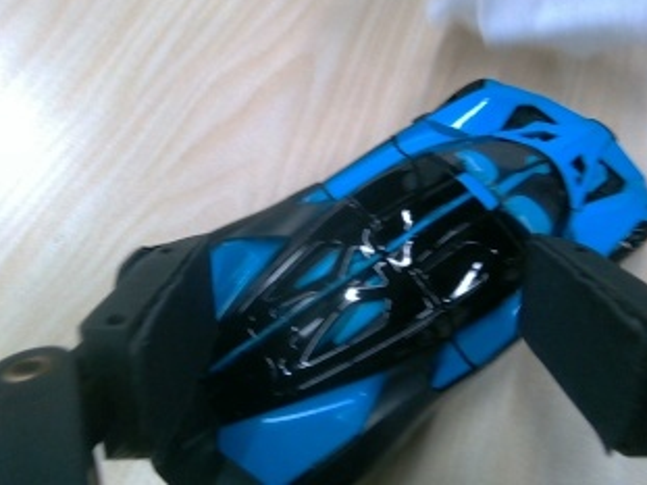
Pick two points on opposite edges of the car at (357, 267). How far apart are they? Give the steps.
True size ~ 5.2 cm
Edges: (298, 194), (451, 383)
Size in the image = sqrt((451 - 298)**2 + (383 - 194)**2) = 243 px
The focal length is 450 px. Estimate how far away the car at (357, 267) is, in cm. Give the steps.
Depth = focal length * true size / size in the image = 450 * 5.2 / 243 = 9.6 cm
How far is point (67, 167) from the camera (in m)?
0.156
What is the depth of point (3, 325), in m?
0.130
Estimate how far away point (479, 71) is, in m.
0.173
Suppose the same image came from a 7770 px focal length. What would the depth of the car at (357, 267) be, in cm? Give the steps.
Depth = focal length * true size / size in the image = 7770 * 5.2 / 243 = 166.3 cm
